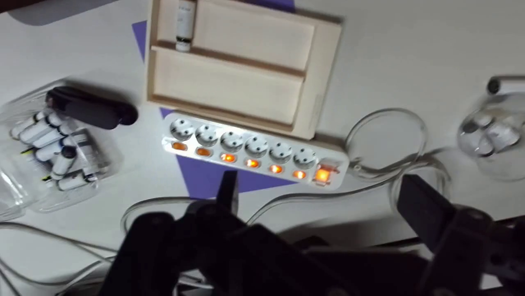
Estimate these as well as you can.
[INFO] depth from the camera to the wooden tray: 49.8 cm
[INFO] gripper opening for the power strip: 7.1 cm
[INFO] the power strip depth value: 52.4 cm
